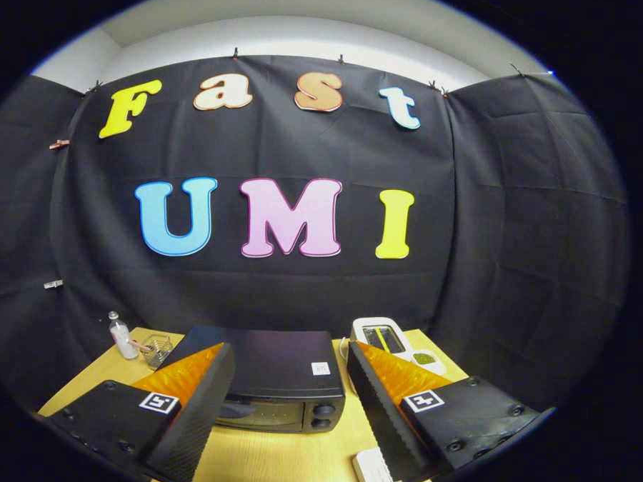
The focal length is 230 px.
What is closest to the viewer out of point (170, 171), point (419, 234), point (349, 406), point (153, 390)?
point (153, 390)

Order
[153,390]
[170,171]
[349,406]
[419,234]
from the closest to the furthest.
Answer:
[153,390], [349,406], [170,171], [419,234]

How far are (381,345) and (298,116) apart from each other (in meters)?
0.962

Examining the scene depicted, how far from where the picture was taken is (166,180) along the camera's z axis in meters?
0.739

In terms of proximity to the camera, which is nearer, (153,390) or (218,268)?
(153,390)

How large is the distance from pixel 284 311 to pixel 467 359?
39.87 inches

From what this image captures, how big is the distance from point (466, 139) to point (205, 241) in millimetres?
1412

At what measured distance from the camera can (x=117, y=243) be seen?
26.97 inches

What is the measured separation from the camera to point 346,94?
88.6 centimetres

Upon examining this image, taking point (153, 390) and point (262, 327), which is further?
point (262, 327)

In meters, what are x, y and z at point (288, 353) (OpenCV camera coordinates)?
(-0.056, 0.245, 0.393)

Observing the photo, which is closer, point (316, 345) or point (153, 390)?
point (153, 390)

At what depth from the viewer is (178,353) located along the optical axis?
1.091 feet

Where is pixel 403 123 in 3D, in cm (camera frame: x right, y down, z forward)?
(41.6, -64.9, 95.5)

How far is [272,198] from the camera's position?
0.831m

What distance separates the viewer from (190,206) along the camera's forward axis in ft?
2.539

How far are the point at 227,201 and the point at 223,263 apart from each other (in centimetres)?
26.5

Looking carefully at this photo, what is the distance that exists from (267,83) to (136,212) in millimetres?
847

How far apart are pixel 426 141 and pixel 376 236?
0.639m

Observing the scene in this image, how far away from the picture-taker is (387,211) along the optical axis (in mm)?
933

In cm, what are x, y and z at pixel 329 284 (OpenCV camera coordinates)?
(3.2, 19.4, 89.8)

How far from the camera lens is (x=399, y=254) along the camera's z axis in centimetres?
96.1

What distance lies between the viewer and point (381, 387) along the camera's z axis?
0.085 metres
